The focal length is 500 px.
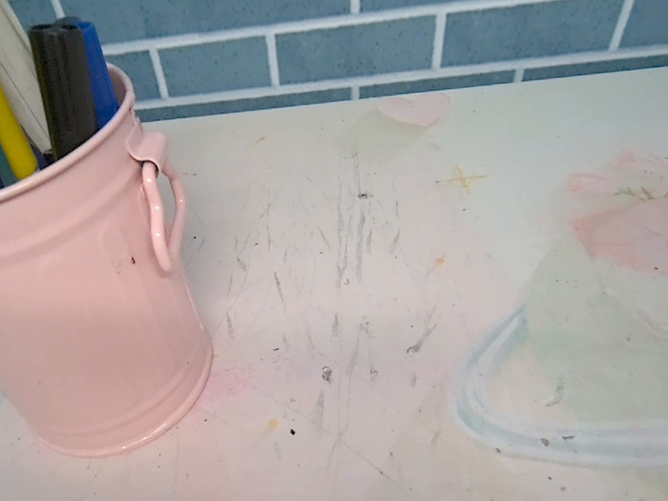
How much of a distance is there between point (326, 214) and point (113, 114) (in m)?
0.17

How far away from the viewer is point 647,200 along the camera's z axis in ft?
1.00

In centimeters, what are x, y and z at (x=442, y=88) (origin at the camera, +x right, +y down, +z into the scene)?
(7.9, -11.0, 42.2)

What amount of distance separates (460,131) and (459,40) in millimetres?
69

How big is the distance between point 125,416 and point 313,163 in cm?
21.4

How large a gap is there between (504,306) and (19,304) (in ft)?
0.68

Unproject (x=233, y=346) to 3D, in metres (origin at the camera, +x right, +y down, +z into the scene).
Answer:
(-0.050, 0.045, 0.235)

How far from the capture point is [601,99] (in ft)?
1.29

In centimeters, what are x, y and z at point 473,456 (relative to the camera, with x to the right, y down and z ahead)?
(5.4, 7.6, 19.0)

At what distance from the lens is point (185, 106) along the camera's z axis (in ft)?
1.36

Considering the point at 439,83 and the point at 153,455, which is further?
the point at 439,83

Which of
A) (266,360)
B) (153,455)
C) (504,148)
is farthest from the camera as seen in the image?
(504,148)

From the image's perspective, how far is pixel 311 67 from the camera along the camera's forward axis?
15.86 inches

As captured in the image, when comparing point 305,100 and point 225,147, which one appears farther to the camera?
point 305,100

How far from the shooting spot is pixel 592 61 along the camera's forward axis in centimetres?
42.2

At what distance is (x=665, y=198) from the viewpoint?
1.002 feet

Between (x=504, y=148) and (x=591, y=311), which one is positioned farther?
(x=504, y=148)

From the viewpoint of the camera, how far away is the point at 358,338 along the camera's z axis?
9.29 inches

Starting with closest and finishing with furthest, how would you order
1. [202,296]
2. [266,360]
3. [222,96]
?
[266,360]
[202,296]
[222,96]

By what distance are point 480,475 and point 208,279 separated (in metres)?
0.17

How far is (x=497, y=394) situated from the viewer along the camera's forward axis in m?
0.21

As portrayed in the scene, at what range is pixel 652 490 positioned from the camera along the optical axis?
0.590 ft

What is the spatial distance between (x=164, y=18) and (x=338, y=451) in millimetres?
315
